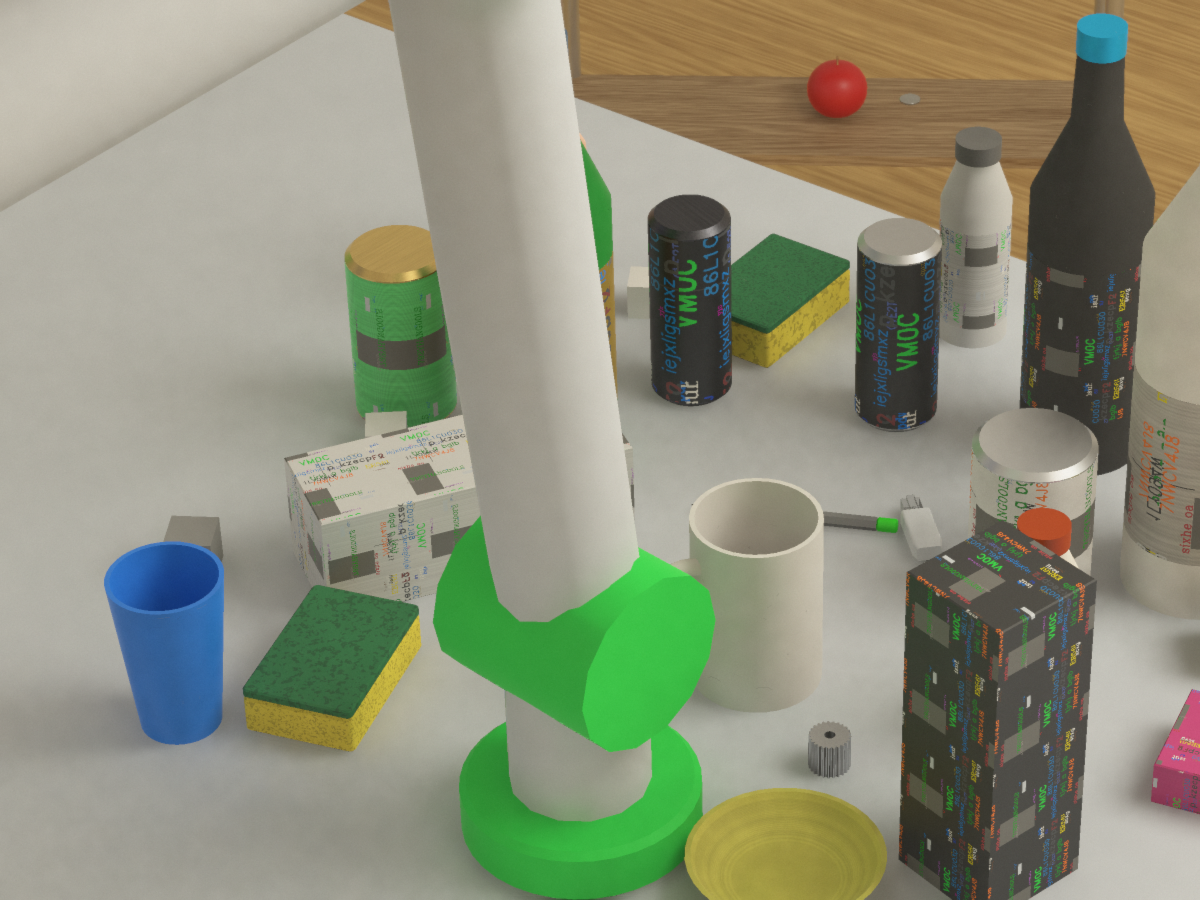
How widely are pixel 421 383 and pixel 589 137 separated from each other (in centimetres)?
38.9

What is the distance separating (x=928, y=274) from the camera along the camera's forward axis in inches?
87.84

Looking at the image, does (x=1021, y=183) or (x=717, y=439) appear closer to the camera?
(x=717, y=439)

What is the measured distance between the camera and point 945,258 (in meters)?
2.347

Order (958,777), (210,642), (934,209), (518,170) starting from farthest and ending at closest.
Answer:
1. (934,209)
2. (210,642)
3. (958,777)
4. (518,170)

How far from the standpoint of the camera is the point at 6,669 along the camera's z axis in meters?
2.125

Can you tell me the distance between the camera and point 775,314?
2.353 meters

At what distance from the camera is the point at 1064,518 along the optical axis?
1975 mm

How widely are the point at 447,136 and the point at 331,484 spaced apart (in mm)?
513

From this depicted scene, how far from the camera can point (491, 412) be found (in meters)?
1.778

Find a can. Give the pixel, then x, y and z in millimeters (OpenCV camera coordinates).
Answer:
[690, 299], at (58, -96, 2276)

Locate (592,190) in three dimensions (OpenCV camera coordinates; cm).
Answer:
(-0.5, -15.7, 216.4)

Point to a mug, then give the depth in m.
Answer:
[760, 592], 2.022 m

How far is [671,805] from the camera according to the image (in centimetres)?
195.5

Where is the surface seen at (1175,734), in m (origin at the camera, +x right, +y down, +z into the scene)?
(0.322, 0.159, 2.002)

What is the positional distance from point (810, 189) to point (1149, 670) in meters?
0.577

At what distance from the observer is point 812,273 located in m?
2.393

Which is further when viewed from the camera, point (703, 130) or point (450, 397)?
point (703, 130)

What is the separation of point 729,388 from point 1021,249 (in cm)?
191.1
